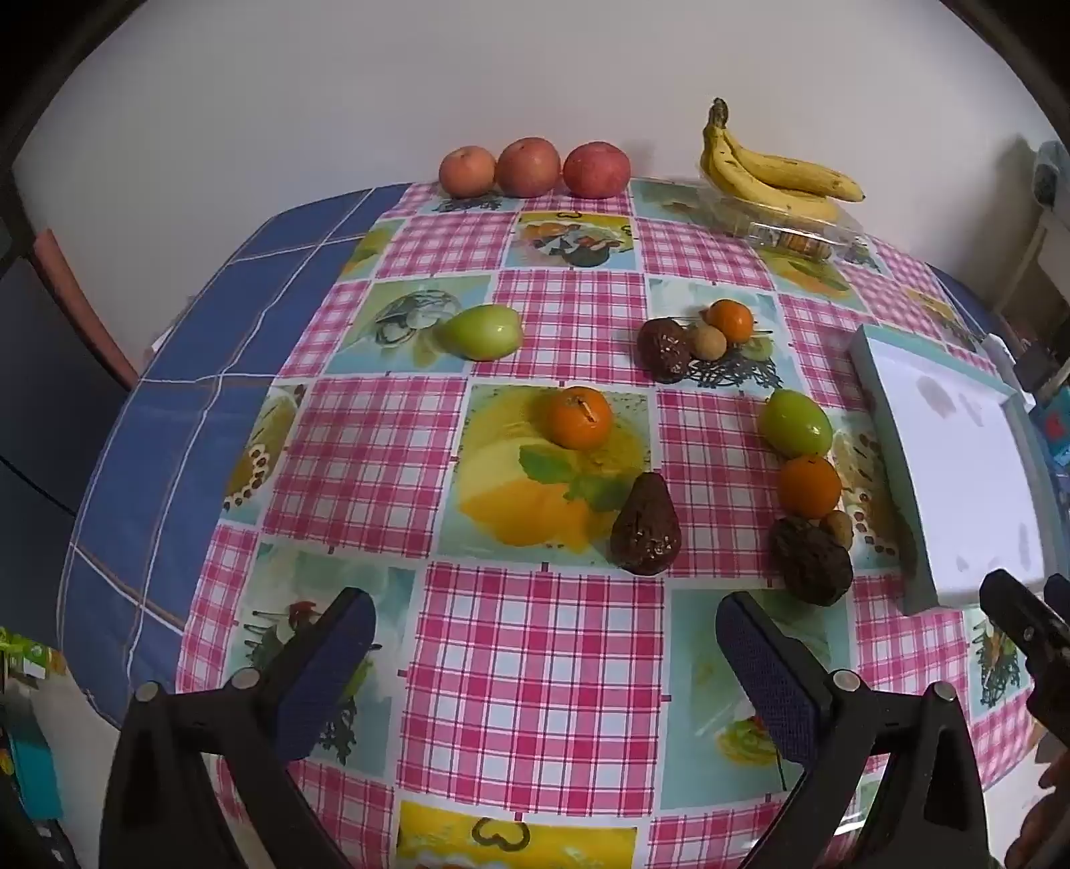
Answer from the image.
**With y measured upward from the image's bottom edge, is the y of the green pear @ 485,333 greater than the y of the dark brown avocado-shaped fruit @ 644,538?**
Yes

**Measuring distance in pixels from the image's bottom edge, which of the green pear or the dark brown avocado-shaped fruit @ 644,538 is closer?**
The dark brown avocado-shaped fruit

